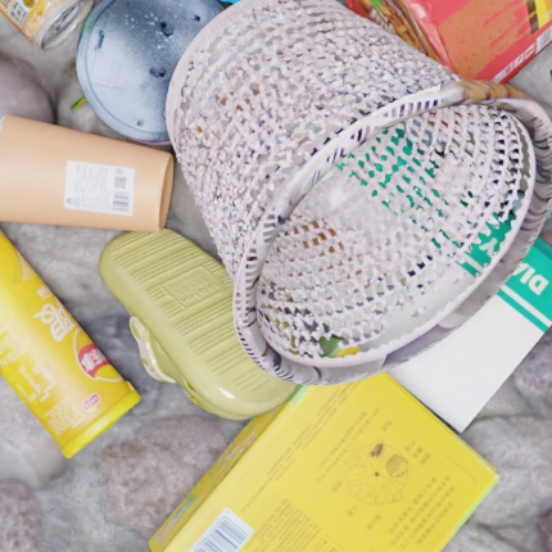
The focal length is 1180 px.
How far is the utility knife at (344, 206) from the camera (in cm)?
88.4
